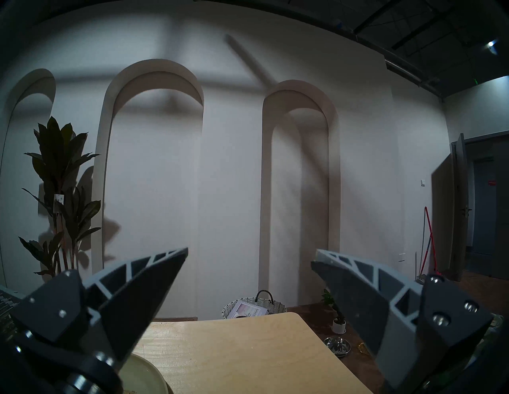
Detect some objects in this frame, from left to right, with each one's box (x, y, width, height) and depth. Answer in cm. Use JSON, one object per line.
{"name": "wicker basket", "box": [221, 290, 66, 29], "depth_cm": 126.3}
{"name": "green potted plant", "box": [322, 289, 24, 45], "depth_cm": 139.4}
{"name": "metal bowl", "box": [323, 337, 28, 21], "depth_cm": 121.4}

